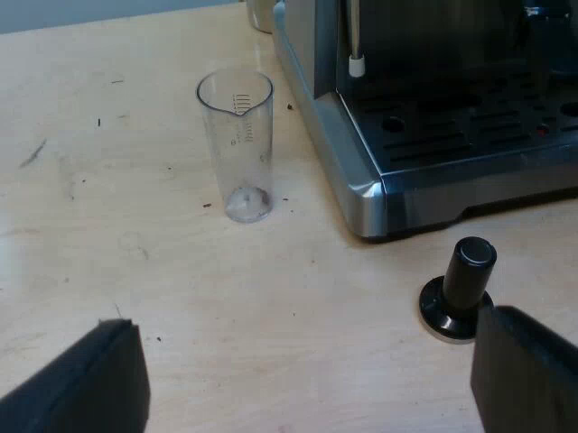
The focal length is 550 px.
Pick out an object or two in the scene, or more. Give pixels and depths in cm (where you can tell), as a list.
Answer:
- black knob (461,289): 34.3 cm
- empty measuring glass (239,149)

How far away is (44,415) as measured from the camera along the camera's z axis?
78 mm

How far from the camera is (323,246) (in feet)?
1.382

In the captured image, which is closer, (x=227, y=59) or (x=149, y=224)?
(x=149, y=224)

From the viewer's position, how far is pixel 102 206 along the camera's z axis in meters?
0.453

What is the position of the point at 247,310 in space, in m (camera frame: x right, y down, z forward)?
(-0.034, 0.056, 0.383)

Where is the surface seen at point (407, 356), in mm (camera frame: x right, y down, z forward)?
(73, 83, 358)

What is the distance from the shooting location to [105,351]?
9.8cm

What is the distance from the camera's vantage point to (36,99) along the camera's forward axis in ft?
1.819

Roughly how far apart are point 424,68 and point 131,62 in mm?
321

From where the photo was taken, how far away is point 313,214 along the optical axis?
17.49 inches

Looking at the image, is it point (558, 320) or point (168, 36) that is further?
point (168, 36)

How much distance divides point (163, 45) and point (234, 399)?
1.435 feet

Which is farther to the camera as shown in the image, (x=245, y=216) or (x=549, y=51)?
(x=245, y=216)

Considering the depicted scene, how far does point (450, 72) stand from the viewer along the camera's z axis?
1.550 feet

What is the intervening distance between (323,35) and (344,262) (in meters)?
0.179

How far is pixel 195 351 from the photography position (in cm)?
36.2

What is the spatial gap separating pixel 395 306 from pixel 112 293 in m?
0.201
